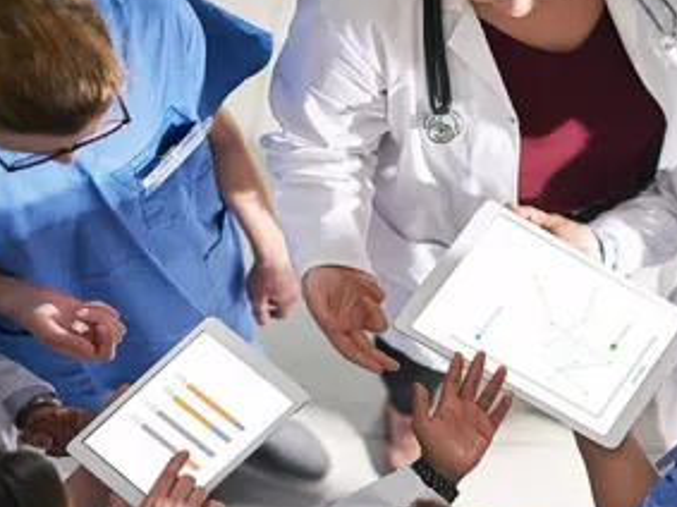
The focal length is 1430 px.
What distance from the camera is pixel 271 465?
284 cm

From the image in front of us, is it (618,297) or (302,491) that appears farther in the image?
(302,491)

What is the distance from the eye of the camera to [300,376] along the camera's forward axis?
9.73ft

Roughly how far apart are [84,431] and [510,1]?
81 cm

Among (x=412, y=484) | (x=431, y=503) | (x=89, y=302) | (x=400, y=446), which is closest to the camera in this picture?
(x=431, y=503)

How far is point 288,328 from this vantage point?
3026mm

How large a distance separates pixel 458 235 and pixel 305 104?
33cm

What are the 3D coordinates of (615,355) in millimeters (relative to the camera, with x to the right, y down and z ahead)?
(380, 139, 1941)

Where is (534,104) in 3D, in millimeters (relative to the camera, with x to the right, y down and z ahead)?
(277, -212, 2023)

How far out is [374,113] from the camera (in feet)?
6.84

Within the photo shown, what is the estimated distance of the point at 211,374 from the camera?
6.77ft

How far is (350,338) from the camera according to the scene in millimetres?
2205

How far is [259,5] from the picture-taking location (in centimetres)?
341

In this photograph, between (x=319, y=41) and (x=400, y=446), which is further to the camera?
(x=400, y=446)

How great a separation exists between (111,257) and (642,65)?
0.82 meters

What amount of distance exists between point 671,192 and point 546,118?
0.25 meters

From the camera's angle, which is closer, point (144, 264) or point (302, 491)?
point (144, 264)

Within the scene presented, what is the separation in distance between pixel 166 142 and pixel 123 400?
1.23 ft

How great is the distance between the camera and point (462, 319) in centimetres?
199

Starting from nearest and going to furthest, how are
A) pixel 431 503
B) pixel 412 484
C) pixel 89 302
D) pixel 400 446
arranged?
pixel 431 503 < pixel 412 484 < pixel 89 302 < pixel 400 446

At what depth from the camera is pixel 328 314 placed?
7.19 feet

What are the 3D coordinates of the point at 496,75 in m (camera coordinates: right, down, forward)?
(0.21, -0.24, 1.96)

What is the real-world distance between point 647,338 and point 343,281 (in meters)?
0.48
